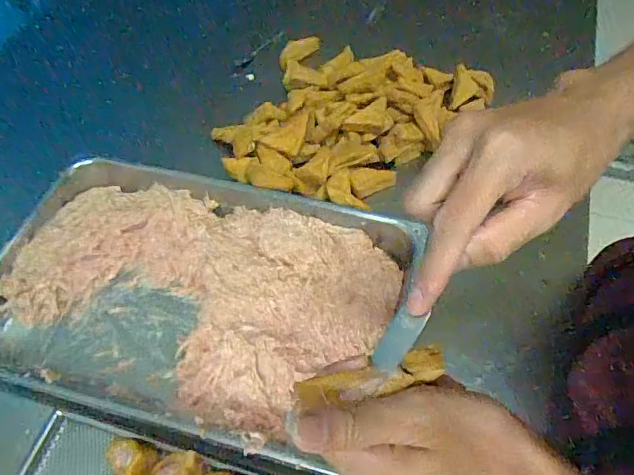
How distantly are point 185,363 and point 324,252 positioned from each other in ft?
0.723

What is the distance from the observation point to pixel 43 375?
53.8 centimetres

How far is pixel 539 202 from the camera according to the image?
25.4 cm

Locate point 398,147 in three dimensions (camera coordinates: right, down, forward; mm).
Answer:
(130, -144, 747)

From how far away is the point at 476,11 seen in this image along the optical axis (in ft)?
3.450

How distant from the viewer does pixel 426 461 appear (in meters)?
0.224

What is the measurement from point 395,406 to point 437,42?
1.059 meters

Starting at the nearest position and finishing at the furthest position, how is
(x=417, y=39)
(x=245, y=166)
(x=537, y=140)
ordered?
(x=537, y=140) < (x=245, y=166) < (x=417, y=39)

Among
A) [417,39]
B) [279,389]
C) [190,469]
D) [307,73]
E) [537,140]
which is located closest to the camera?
[537,140]

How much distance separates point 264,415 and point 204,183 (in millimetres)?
349

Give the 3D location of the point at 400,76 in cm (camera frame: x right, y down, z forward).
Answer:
(14.5, -28.1, 81.4)

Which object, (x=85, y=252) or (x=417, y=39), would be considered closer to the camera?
(x=85, y=252)

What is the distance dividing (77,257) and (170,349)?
190 mm

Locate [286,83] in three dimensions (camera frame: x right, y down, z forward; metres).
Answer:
(-0.055, -0.281, 0.859)

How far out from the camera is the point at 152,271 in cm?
66.5

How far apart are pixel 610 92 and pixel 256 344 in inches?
17.18

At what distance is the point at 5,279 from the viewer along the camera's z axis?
2.047 ft

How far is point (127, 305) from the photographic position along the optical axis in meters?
0.651

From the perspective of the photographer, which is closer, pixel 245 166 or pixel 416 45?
pixel 245 166

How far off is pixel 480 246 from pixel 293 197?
0.439 m

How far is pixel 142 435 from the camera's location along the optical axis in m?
0.528

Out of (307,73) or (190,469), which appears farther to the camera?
(307,73)

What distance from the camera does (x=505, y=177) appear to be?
236mm
